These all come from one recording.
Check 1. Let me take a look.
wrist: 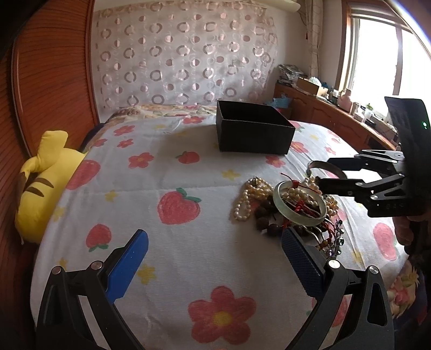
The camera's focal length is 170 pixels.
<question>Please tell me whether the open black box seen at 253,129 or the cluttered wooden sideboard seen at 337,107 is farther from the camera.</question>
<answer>the cluttered wooden sideboard</answer>
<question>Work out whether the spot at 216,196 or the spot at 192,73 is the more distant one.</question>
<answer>the spot at 192,73</answer>
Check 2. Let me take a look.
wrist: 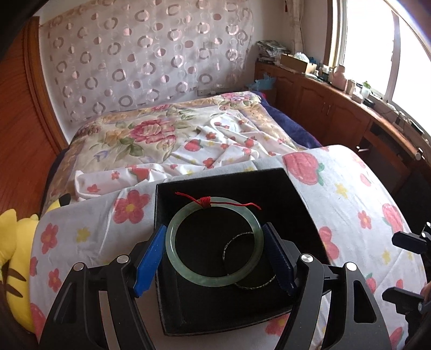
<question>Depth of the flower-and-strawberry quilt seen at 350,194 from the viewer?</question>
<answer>21 centimetres</answer>
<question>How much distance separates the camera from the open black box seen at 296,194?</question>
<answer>14 centimetres</answer>
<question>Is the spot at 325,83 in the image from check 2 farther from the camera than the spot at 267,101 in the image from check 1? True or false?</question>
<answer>false</answer>
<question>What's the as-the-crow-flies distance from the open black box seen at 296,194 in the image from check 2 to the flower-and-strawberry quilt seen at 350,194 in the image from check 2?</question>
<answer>16 centimetres</answer>
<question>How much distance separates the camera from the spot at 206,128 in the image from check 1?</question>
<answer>34 centimetres</answer>
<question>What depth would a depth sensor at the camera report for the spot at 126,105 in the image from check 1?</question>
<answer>174 centimetres</answer>
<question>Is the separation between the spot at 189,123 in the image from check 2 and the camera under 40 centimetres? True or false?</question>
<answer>false</answer>
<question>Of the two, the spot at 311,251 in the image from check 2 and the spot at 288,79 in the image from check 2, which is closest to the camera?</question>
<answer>the spot at 311,251 in the image from check 2</answer>
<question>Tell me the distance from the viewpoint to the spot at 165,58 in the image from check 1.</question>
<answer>147 centimetres</answer>
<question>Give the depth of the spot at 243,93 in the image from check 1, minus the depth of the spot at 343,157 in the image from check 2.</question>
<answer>168 centimetres</answer>
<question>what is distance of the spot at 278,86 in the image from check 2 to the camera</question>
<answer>148 centimetres</answer>
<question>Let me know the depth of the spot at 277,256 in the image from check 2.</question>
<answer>8 centimetres</answer>
